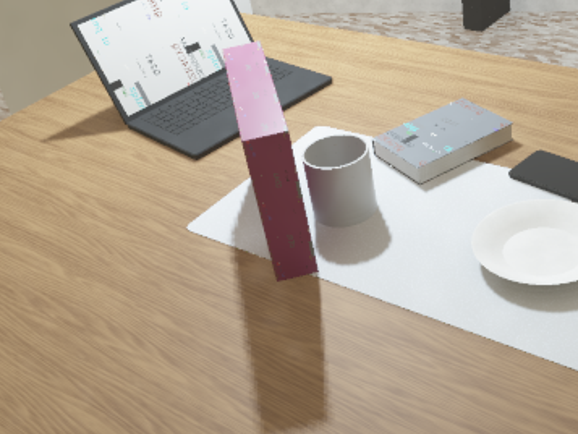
Measured from the camera, the closer of the box at (271, 161) and the book at (442, 140) is the box.
In the comparison between the spot at pixel (463, 86) and the mug at (344, 185), the closer to the camera is the mug at (344, 185).
Of the spot at pixel (222, 191) and the spot at pixel (144, 26), the more distant from the viewpoint is the spot at pixel (144, 26).
Of the two, the spot at pixel (256, 143) and the phone at (573, 180), the one nearest the camera is the spot at pixel (256, 143).
